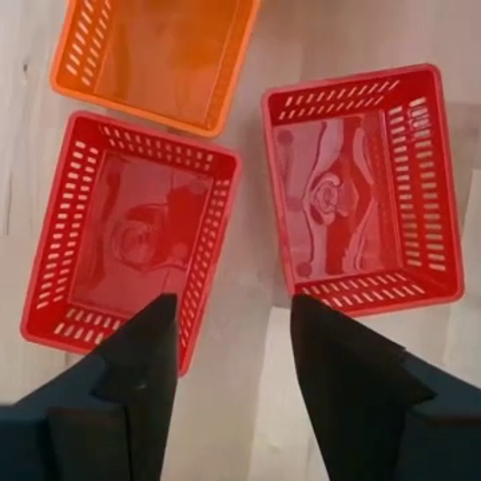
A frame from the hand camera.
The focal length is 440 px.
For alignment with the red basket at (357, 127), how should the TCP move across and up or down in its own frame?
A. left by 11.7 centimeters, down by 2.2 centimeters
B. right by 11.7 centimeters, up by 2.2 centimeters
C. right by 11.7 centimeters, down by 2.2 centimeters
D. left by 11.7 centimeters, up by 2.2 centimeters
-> B. right by 11.7 centimeters, up by 2.2 centimeters
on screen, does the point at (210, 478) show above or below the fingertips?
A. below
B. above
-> A. below
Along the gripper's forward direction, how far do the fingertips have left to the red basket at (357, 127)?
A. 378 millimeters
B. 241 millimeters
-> B. 241 millimeters
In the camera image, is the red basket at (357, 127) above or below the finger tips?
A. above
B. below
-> A. above
